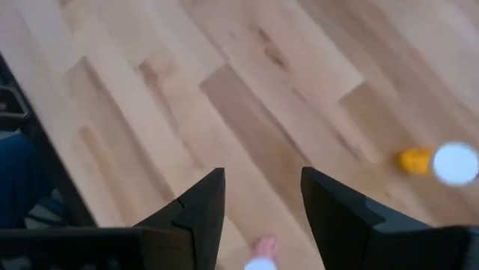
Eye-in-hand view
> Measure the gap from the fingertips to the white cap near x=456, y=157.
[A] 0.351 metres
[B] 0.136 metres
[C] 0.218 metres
B
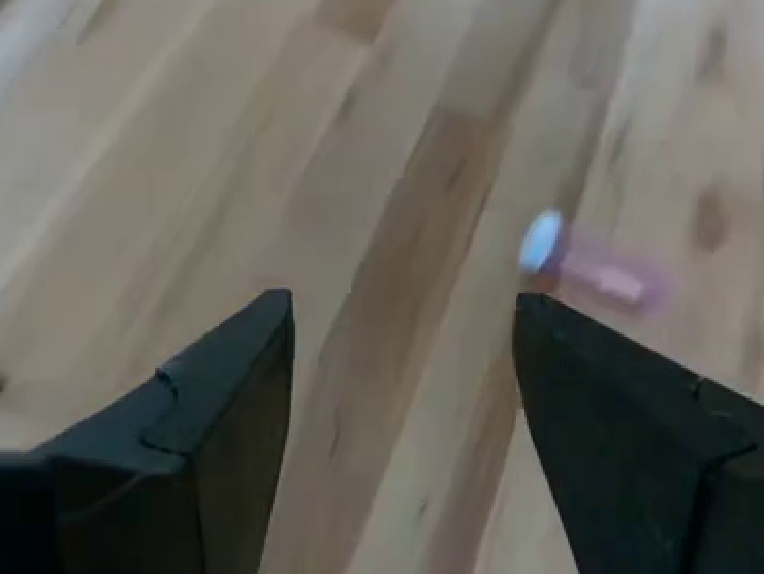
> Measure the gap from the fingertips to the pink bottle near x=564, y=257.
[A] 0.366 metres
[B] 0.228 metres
B
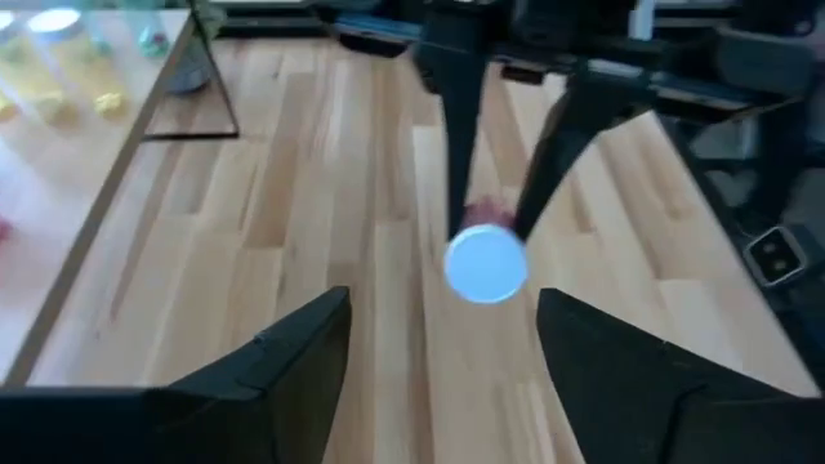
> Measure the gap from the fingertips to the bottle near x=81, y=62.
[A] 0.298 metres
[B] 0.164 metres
A
